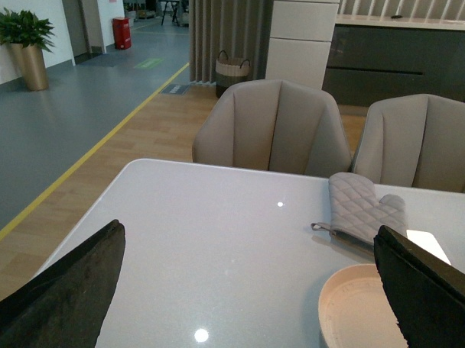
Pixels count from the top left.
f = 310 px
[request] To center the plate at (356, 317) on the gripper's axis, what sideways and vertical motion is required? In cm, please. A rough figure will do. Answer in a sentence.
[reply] The gripper should go 19 centimetres to the right and 34 centimetres down.
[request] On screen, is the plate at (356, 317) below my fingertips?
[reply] Yes.
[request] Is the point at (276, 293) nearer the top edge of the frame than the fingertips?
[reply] No.
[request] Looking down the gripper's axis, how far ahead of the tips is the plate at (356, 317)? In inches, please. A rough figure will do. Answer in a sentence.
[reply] The plate at (356, 317) lies ahead of the gripper tips, along the gripper axis, by 8 inches.
